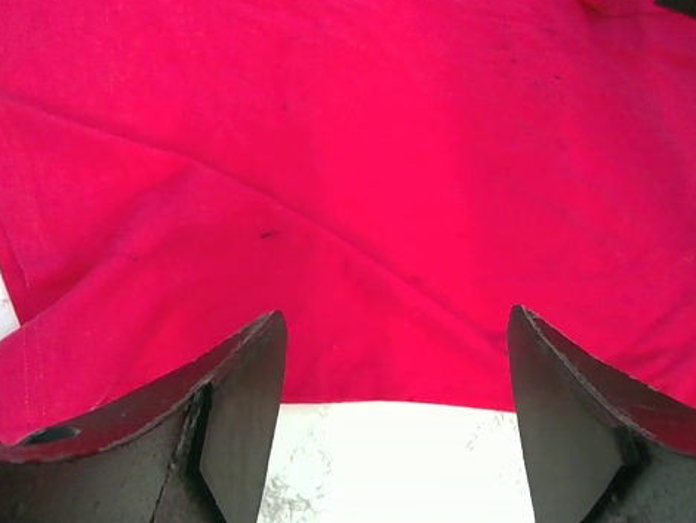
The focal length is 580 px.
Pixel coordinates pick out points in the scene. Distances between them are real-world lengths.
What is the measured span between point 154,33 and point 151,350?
20.0cm

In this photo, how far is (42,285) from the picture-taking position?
1.040ft

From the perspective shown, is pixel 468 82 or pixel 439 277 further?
pixel 468 82

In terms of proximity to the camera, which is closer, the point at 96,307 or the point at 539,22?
the point at 96,307

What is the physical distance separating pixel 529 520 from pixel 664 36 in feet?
1.521

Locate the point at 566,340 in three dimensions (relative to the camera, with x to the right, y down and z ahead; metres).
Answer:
(0.044, 0.016, 0.114)

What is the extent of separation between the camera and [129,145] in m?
0.348

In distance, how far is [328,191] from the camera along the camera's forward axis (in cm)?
38.3

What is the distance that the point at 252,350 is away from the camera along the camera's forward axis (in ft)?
0.394

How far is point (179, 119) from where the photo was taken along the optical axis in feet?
1.198

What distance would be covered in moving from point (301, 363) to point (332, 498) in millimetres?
79

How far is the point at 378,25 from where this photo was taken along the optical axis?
43.1 cm

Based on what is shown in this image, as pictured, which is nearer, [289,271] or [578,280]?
[289,271]

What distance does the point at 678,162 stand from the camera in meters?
0.496

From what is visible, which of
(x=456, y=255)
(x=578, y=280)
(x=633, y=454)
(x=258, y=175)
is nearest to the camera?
(x=633, y=454)

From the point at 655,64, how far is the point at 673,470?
56.8 centimetres

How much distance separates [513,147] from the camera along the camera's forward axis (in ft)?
1.449

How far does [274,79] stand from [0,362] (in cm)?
23.0

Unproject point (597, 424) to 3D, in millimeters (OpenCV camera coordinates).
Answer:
(36, 24, 81)

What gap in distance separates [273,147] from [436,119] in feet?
0.416

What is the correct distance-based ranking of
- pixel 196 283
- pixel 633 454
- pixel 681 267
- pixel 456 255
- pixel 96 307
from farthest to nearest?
pixel 681 267, pixel 456 255, pixel 196 283, pixel 96 307, pixel 633 454

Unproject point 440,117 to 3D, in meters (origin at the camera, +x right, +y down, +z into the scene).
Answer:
(0.069, -0.107, 0.427)

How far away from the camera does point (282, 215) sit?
1.202 feet
